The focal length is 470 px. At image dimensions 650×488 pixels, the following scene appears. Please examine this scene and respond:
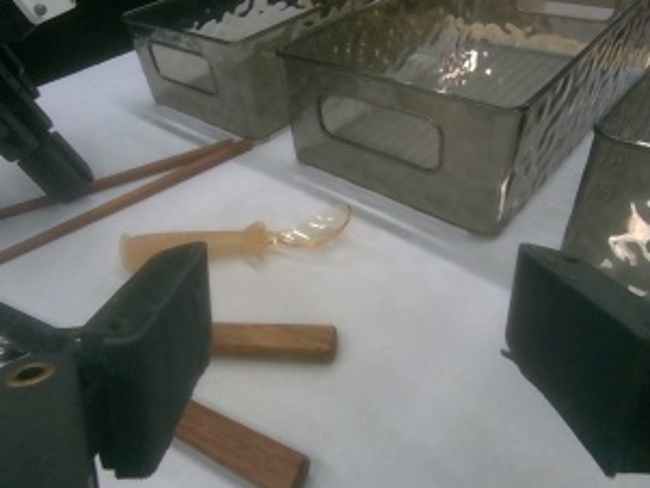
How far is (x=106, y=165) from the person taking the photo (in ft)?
1.149

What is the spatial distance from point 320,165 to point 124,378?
26.0cm

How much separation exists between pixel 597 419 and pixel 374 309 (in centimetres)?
15.2

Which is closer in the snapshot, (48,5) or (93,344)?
(93,344)

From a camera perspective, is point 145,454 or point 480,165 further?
point 480,165

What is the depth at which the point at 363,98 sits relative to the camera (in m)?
0.250

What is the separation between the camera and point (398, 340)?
212 mm

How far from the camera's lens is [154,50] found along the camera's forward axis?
373 mm

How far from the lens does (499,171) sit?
22.5 cm

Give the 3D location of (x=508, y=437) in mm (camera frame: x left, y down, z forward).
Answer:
(-68, 72, 176)

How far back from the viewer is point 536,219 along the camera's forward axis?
0.262m

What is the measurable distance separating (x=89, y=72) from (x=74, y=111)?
0.304 ft

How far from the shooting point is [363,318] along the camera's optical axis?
223 millimetres

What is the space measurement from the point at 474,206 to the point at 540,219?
1.82 inches

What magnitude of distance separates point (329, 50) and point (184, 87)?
0.129 m

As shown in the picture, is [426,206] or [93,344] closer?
[93,344]

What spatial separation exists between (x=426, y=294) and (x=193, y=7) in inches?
13.82

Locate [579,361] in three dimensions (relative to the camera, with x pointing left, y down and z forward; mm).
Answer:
(-42, 20, 79)

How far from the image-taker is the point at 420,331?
0.704ft

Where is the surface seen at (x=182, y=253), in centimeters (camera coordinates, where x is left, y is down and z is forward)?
(2.7, 0.2, 8.9)

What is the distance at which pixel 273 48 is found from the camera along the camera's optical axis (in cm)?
31.7

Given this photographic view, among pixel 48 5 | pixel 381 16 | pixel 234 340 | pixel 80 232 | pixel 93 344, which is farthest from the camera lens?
pixel 381 16

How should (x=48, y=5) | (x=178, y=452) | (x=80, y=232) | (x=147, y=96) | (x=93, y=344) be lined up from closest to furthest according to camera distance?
(x=93, y=344) < (x=178, y=452) < (x=48, y=5) < (x=80, y=232) < (x=147, y=96)
